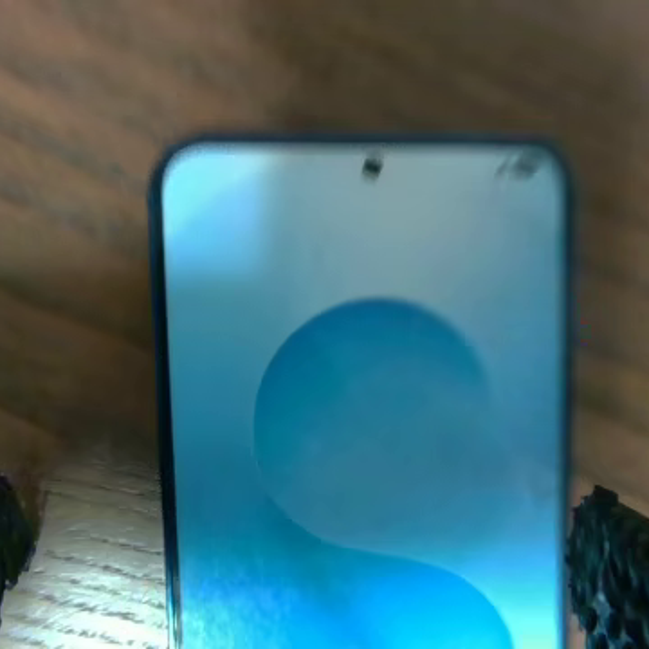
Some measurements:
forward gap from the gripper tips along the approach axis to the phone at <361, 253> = 1.0in.
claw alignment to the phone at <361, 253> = Right 0.5in / up 1.5in.
